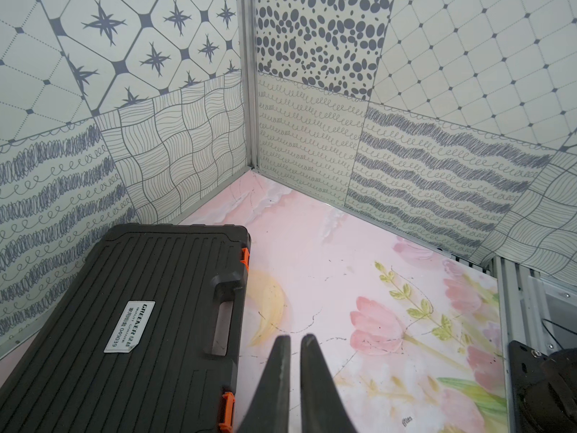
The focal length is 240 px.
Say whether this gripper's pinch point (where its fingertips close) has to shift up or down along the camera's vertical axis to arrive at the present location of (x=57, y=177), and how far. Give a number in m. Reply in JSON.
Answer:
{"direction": "up", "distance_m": 0.107}

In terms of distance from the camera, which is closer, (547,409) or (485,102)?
(547,409)

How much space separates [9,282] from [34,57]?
1.044 feet

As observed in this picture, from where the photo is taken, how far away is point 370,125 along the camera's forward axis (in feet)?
1.89

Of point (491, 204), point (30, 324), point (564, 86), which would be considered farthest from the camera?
point (491, 204)

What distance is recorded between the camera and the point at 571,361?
280 mm

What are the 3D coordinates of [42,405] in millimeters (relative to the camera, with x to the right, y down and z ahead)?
(-283, 204, 293)

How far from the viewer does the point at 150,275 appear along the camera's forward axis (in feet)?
1.37

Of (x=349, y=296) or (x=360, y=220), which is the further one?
(x=360, y=220)

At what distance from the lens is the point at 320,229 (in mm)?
622

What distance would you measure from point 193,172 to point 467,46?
63.0 centimetres

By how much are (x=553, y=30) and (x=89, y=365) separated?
0.80m

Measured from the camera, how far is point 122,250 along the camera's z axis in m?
0.45

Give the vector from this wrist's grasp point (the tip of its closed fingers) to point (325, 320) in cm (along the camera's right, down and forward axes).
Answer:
(6.8, 13.3, 36.1)

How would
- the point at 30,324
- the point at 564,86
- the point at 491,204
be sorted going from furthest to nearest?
1. the point at 491,204
2. the point at 30,324
3. the point at 564,86

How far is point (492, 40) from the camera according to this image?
391mm

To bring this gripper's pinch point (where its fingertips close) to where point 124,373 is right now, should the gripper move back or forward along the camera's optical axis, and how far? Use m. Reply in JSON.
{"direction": "forward", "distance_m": 0.223}

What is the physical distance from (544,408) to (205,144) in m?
0.78

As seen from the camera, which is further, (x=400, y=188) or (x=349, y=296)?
(x=400, y=188)

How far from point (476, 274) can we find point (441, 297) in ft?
0.40

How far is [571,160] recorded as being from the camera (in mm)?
421

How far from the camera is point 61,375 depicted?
31.4 centimetres

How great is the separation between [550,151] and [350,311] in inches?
18.22

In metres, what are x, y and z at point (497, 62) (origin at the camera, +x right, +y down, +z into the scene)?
(0.362, -0.249, 0.402)

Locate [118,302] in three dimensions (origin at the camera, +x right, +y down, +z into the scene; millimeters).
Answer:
(-259, 123, 382)

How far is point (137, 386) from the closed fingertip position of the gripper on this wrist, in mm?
319

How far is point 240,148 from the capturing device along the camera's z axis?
2.533ft
